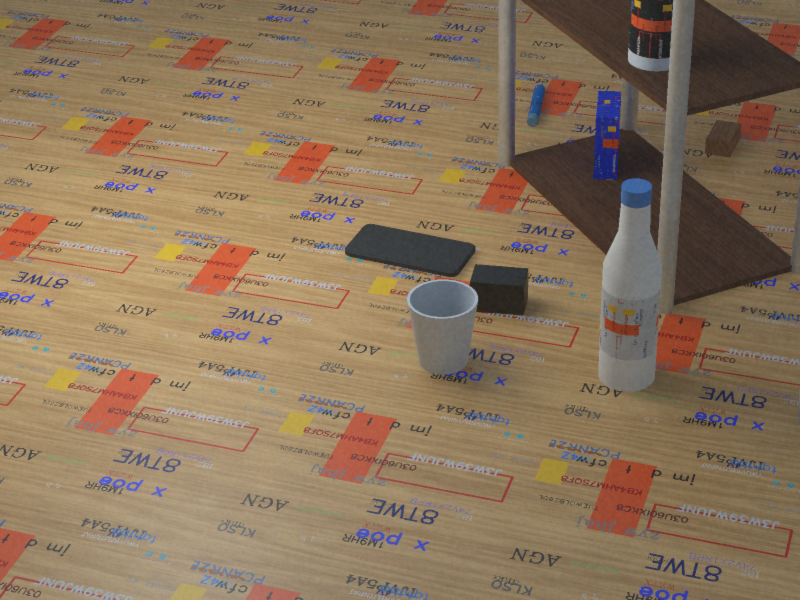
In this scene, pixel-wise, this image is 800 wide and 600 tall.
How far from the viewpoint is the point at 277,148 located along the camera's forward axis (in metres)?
2.252

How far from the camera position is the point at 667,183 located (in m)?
1.807

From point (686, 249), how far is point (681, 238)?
0.025 metres

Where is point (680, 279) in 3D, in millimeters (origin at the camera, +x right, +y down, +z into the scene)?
(322, -24, 1941)

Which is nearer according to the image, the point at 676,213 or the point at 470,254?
the point at 676,213

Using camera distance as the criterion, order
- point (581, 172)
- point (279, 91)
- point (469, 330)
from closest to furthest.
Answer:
1. point (469, 330)
2. point (581, 172)
3. point (279, 91)

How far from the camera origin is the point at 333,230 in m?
2.071

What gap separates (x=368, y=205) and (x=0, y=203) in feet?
1.541

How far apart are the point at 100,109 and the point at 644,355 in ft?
3.159

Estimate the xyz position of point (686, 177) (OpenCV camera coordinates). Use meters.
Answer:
(0.362, -0.155, 2.139)

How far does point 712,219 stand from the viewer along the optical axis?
80.74 inches

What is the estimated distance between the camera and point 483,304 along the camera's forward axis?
1904 mm

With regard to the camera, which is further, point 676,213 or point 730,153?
point 730,153

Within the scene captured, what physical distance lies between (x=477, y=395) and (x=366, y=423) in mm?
124

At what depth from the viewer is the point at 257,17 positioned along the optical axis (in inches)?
102.82

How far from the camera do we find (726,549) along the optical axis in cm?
156.9

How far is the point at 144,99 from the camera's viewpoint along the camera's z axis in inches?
93.94

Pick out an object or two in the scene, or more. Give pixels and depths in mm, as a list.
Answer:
- cup [442,324]: 1765 mm
- box [500,289]: 1888 mm
